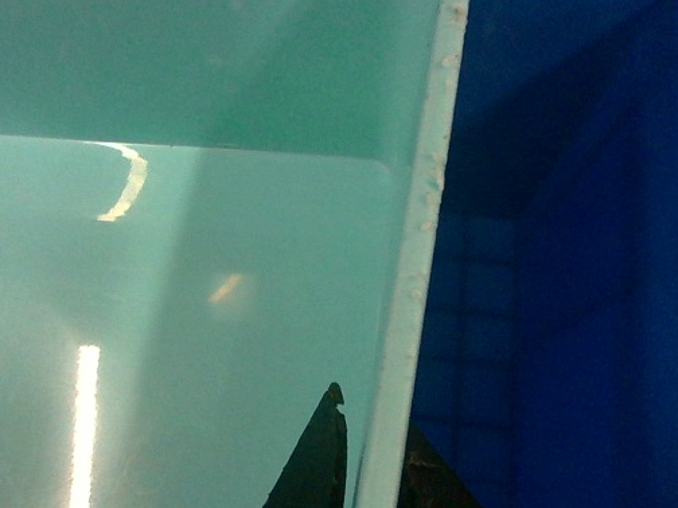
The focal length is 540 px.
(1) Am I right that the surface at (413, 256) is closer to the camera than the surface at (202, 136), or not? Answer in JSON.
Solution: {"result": true}
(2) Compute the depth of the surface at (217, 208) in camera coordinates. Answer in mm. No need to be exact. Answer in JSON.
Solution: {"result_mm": 171}
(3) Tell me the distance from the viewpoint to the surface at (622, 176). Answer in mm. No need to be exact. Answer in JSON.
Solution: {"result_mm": 185}
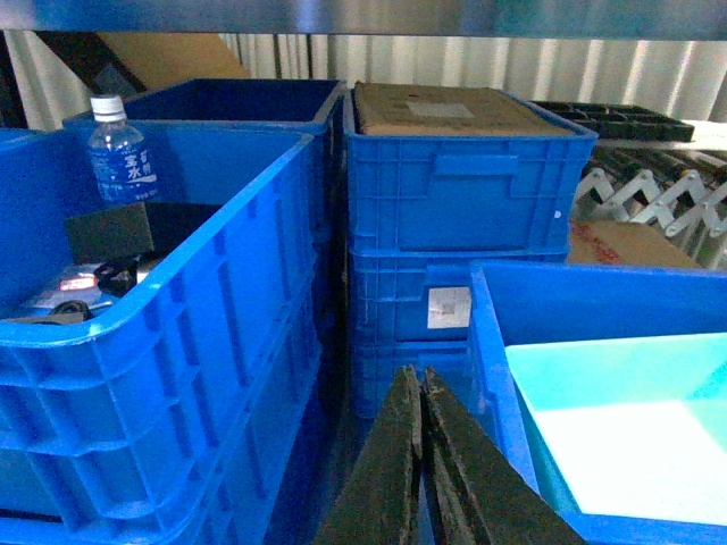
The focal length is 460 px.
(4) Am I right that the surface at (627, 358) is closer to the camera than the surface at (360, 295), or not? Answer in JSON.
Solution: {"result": true}
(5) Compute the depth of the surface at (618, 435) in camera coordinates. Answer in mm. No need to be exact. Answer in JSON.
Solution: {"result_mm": 530}
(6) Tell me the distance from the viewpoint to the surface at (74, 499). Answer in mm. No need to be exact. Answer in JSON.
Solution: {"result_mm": 263}
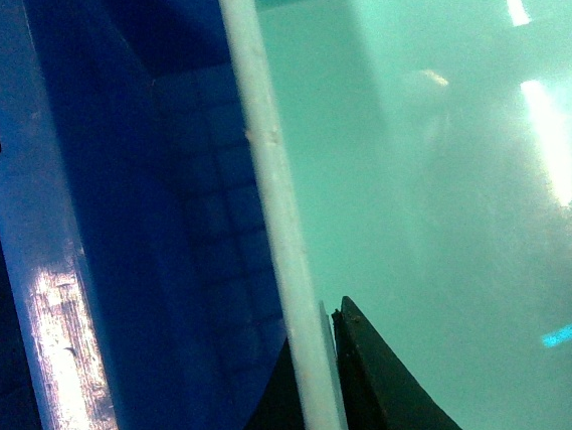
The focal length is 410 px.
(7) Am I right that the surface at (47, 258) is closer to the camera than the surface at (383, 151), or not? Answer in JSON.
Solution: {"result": true}
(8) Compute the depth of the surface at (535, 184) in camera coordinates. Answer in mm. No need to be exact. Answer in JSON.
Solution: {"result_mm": 159}
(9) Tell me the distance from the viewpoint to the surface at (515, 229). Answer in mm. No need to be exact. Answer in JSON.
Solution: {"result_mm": 157}
